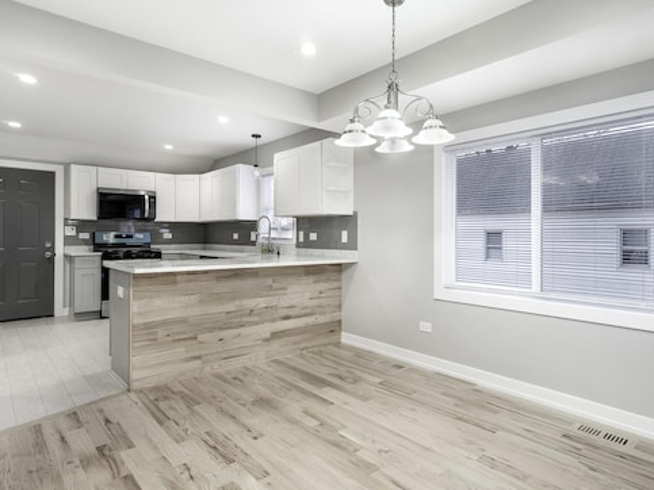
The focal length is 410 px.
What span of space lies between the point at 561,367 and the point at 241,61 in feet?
11.3

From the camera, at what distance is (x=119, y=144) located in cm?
636

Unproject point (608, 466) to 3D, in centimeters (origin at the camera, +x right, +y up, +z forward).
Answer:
(155, -122, 215)

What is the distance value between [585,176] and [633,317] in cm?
102

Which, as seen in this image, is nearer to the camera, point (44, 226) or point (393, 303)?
point (393, 303)

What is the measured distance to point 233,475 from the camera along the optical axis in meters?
2.16

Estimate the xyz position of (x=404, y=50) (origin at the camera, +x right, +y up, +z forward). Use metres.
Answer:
(0.61, 1.51, 3.09)

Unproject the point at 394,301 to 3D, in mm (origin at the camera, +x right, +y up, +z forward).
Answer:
(705, -576, 4139)

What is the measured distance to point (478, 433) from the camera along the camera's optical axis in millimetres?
2541

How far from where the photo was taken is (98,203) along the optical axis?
6304 millimetres

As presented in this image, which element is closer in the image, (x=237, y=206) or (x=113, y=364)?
(x=113, y=364)

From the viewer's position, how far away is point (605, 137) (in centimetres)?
270

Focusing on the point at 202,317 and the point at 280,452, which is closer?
the point at 280,452

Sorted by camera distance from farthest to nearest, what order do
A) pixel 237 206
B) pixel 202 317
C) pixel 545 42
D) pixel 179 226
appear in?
1. pixel 179 226
2. pixel 237 206
3. pixel 202 317
4. pixel 545 42

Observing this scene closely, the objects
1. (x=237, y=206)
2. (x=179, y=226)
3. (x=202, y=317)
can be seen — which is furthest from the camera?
(x=179, y=226)

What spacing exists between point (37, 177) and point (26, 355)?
291 cm

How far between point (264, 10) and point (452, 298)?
8.83ft

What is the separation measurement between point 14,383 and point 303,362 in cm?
239

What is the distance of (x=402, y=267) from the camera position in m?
4.05

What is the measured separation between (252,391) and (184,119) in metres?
3.34

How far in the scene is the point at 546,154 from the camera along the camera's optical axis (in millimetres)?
3033

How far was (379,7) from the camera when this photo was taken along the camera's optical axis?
2540 mm

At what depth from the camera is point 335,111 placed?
3.90 m
